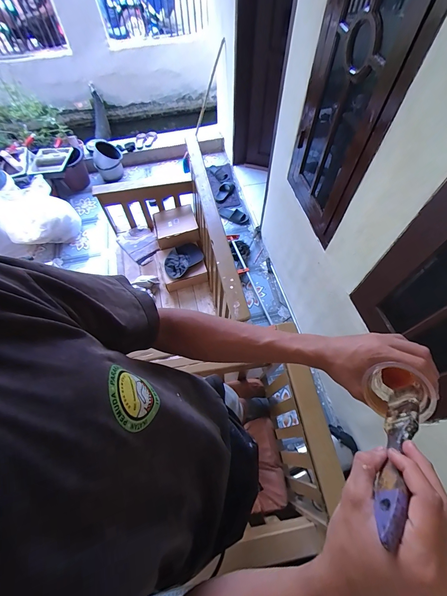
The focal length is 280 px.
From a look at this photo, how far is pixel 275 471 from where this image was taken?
3.870 feet

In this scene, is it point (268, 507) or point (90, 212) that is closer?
point (268, 507)

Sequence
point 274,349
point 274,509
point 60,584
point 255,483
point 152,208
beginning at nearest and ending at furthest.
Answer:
point 60,584 < point 274,349 < point 255,483 < point 274,509 < point 152,208

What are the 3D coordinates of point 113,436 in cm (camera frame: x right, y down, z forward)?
(-8.7, 10.9, 21.6)

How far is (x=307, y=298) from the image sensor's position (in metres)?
1.667

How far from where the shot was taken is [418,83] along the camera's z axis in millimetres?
685

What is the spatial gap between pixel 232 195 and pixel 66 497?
8.880 feet

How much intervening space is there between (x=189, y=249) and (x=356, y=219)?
1018mm

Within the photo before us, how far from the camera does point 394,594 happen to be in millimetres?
197

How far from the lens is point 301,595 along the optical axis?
0.232 m

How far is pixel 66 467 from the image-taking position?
0.590ft

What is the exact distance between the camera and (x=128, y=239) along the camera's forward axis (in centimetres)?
196.2

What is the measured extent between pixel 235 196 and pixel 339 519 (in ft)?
8.750

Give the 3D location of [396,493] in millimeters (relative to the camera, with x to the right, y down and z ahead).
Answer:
(132, 150, 211)

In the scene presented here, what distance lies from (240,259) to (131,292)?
1.857m

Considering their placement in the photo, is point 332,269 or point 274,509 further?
point 332,269

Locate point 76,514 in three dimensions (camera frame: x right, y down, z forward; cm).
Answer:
(-9.4, 13.9, 17.7)

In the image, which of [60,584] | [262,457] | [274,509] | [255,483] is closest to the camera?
[60,584]

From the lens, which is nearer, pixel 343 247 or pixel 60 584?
pixel 60 584

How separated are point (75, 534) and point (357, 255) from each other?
116.0 centimetres

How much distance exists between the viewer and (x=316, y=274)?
1.492 meters

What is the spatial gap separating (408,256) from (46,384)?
954mm

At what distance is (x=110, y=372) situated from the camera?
0.239 meters
